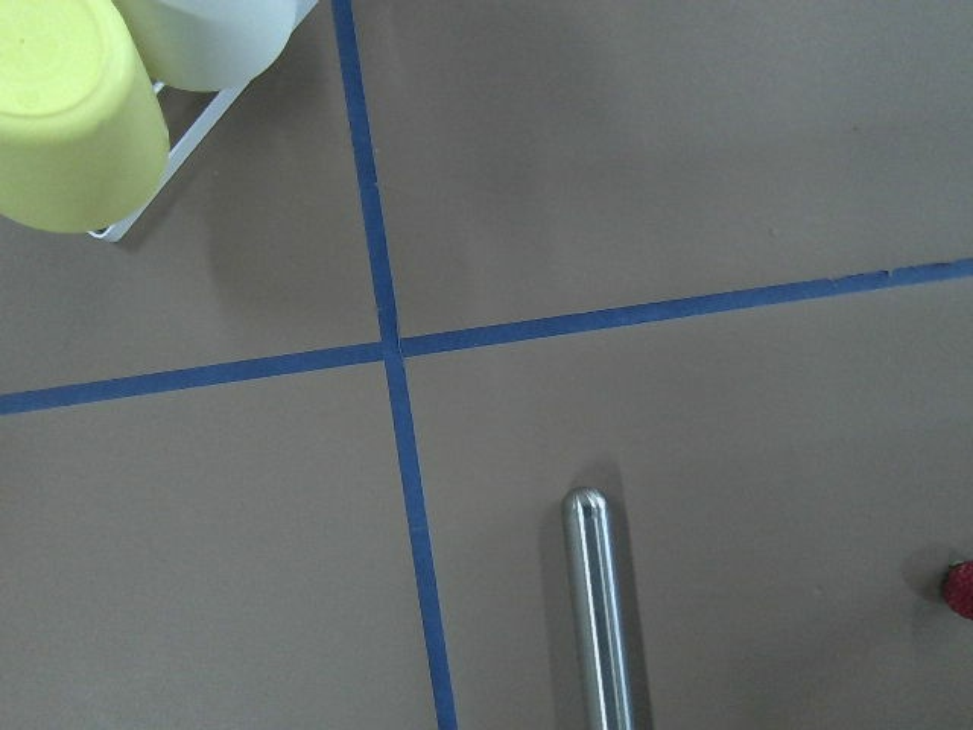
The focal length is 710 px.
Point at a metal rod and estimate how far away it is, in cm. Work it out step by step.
Location: (586, 505)
Endpoints: (575, 612), (619, 607)
Span in the image = sqrt((619 - 575)^2 + (612 - 607)^2) = 44 px
Real span ≈ 2.2 cm
Depth = focal length * real span / span in the image = 710 * 2.2 / 44 = 35.5 cm
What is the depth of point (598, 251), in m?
0.37
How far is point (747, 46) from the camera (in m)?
0.37
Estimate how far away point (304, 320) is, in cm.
35.6
